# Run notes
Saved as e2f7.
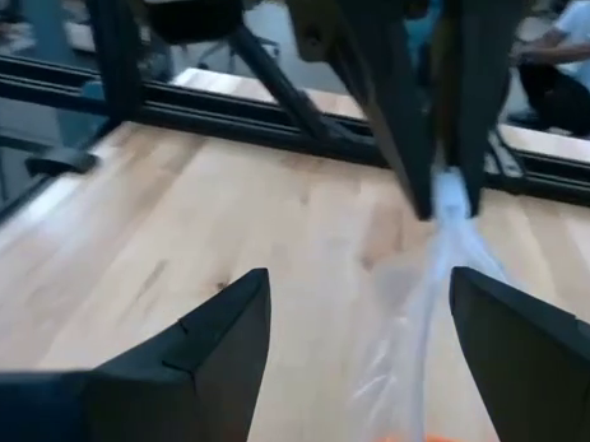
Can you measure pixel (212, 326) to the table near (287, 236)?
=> Around 28.4 cm
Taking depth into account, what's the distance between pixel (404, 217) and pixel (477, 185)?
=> Around 29.1 cm
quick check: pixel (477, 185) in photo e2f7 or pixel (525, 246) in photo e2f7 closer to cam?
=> Pixel (477, 185) in photo e2f7
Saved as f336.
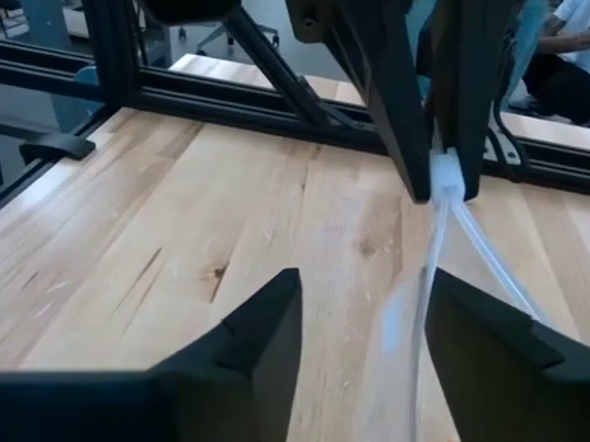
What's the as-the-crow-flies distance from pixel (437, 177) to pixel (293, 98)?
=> Around 35.4 cm
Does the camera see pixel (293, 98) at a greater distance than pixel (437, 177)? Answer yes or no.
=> Yes
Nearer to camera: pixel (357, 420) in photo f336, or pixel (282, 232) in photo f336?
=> Pixel (357, 420) in photo f336
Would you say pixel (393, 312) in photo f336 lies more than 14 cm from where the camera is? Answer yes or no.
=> Yes
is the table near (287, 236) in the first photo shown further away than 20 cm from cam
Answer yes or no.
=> Yes
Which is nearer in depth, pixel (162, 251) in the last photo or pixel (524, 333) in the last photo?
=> Pixel (524, 333) in the last photo
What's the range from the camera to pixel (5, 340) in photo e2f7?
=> Around 26.1 cm
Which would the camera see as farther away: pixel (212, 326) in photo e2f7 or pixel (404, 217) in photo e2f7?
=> Pixel (404, 217) in photo e2f7
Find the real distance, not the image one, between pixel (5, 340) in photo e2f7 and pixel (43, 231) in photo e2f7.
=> Around 10.2 cm
